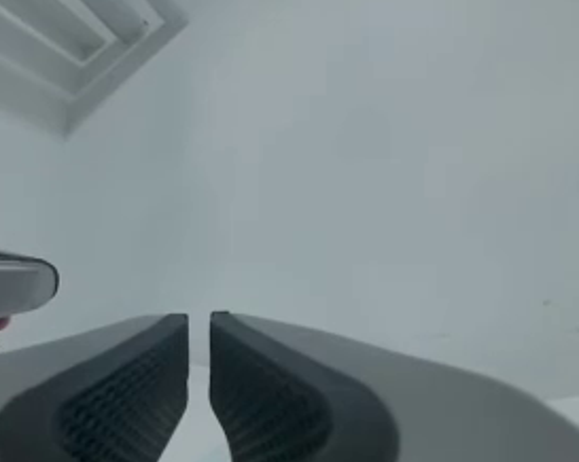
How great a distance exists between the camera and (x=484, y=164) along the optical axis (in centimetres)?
82.0

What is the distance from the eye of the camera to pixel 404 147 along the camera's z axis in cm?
86.1

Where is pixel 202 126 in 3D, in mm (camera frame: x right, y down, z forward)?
(-273, -339, 980)

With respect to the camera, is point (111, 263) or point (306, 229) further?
point (111, 263)

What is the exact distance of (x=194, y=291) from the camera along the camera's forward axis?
93.7 centimetres

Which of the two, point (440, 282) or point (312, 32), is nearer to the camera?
point (440, 282)

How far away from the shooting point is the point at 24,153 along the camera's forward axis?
0.92 meters

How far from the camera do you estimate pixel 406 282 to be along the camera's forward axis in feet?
2.74

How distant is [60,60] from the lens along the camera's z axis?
1.02 metres

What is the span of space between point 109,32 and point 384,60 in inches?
44.55

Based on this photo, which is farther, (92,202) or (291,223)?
(92,202)

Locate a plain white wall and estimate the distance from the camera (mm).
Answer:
(467, 111), 834 mm

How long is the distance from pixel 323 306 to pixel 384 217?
0.27m

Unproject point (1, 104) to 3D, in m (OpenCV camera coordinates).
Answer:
(-1.011, -0.420, 0.781)

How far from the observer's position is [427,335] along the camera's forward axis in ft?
2.67

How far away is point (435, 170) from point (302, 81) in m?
0.46

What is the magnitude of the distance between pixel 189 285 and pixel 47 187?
2.492 feet

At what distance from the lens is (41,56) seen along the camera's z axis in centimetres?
91.3
